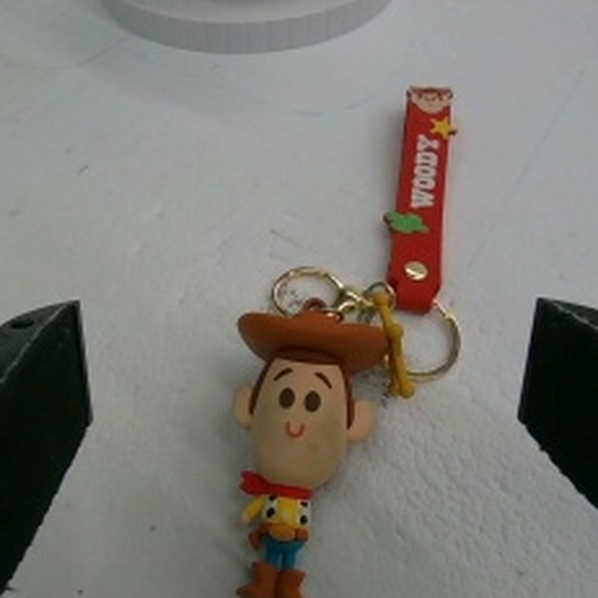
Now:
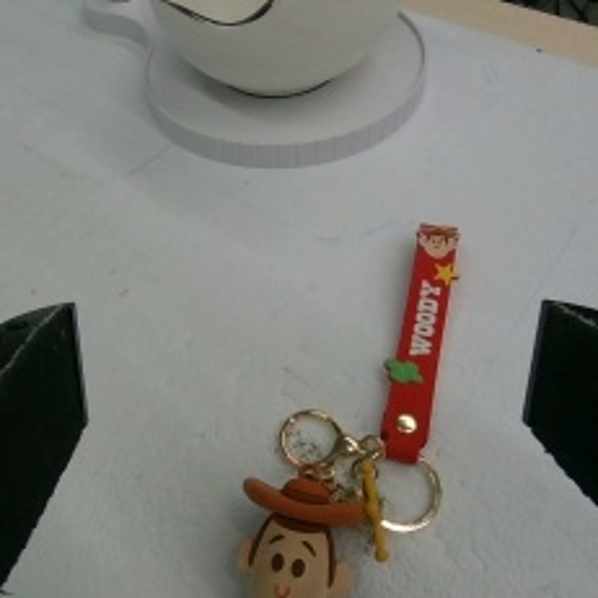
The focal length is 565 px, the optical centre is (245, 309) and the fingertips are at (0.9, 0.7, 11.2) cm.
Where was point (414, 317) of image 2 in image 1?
[412, 170]
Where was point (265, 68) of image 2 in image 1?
out of view
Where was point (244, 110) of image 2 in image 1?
out of view
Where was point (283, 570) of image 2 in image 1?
[294, 406]
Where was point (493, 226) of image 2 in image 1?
[485, 95]
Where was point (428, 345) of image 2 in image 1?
[430, 197]
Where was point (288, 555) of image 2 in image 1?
[299, 388]
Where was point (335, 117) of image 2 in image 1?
out of view
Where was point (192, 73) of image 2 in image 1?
out of view
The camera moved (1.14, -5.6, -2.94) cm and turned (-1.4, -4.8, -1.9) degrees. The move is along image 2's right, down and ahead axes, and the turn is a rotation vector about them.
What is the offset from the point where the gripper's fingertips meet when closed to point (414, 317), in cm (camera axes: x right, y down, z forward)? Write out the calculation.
Same point in image 1: (412, 170)
Lens distortion: small
Corrected for the turn = (412, 170) rotated by (1.4, 4.8, 1.9) degrees = (471, 158)
Disparity in y = 158 - 317 = -159 px
Pixels from centre = 158 - 309 = -151 px
Depth = (focal length * move down - pixels from centre * move ahead) / disparity = (565 * (-5.6) - (-151) * (-2.94)) / (-159) = (-3164 - 443.94) / (-159) = -3607.94 / (-159) = 22.7 cm
Right of the camera = (x - centre x) * depth / focal length = (414 - 245) * 22.7 / 565 = 6.8 cm
Down from the camera = (y - centre y) * depth / focal length = (317 - 309) * 22.7 / 565 = 0.3 cm
Offset = (right, down, depth) - fingertips = (6.8, 0.3, 22.7) - (0.9, 0.7, 11.2) = (5.9, -0.4, 11.5) cm
Would the fingertips close on that exact spot? no
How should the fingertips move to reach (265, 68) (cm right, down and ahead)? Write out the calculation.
Same point in image 1: out of view, so can't triangulate
Estimated depth ~ 27.4 cm
Right of the camera = (x - centre x) * depth / focal length = (265 - 245) * 27.4 / 565 = 1.0 cm
Down from the camera = (y - centre y) * depth / focal length = (68 - 309) * 27.4 / 565 = -11.7 cm
Offset = (right, down, depth) - fingertips = (1.0, -11.7, 27.4) - (0.9, 0.7, 11.2) = (0.1, -12.4, 16.2) cm
Would the fingertips close on that exact spot? no
